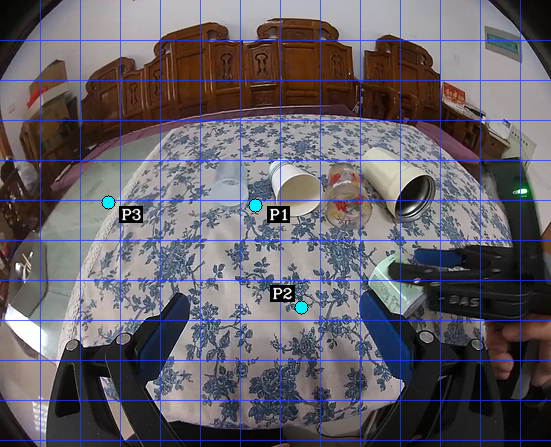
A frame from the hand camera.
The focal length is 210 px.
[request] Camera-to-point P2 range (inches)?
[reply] about 8.7 in
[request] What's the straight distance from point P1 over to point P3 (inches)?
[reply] about 14.1 in
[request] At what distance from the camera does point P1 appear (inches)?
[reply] about 13.2 in
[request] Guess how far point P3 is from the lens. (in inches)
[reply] about 14.8 in
